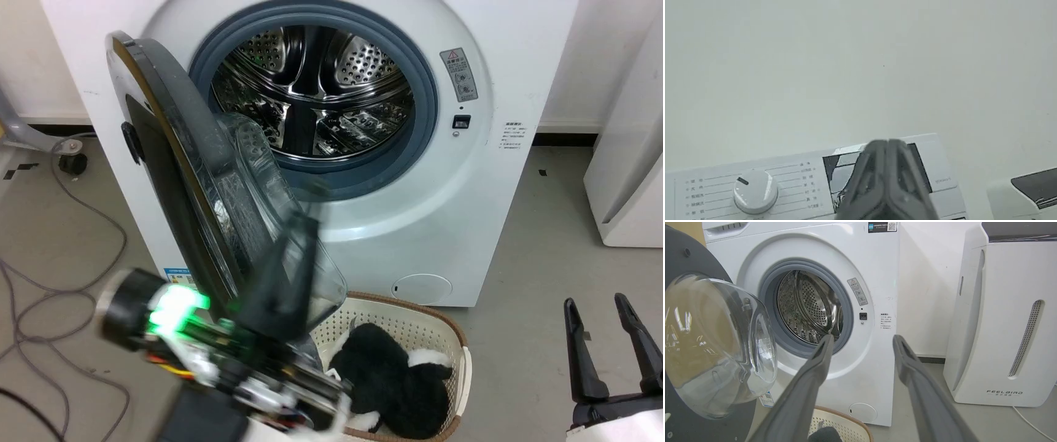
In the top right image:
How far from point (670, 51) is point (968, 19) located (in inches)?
37.87

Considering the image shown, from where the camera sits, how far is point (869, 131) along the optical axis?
106.0 centimetres

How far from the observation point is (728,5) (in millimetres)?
1116

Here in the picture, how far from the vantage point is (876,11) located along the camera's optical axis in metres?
1.182

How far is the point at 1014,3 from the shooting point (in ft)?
4.099

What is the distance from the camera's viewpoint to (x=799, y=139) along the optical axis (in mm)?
1029

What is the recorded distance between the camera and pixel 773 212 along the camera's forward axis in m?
0.456

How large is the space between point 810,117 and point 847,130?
0.116m

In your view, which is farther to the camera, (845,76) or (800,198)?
(845,76)

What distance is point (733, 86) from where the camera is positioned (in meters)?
1.045

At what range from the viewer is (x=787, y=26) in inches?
44.32

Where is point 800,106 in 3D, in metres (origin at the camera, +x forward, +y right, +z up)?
(1.057, -0.182, 0.008)

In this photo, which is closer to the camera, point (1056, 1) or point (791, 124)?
point (791, 124)

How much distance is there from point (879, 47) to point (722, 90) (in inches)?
19.66

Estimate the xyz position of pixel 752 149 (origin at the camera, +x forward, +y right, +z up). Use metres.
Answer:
(0.991, -0.306, -0.115)

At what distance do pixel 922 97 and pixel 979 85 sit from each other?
0.212 metres

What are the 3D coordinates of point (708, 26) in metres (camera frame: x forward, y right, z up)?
(1.087, -0.461, 0.252)

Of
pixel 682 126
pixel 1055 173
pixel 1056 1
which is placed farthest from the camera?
pixel 1056 1

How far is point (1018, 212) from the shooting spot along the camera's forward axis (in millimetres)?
788

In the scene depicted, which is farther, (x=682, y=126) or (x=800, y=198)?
(x=682, y=126)

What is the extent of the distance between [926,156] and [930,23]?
75.3 cm

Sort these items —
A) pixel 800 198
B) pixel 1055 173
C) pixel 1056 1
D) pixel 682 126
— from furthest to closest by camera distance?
1. pixel 1056 1
2. pixel 682 126
3. pixel 1055 173
4. pixel 800 198

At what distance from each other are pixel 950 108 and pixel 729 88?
68.4cm
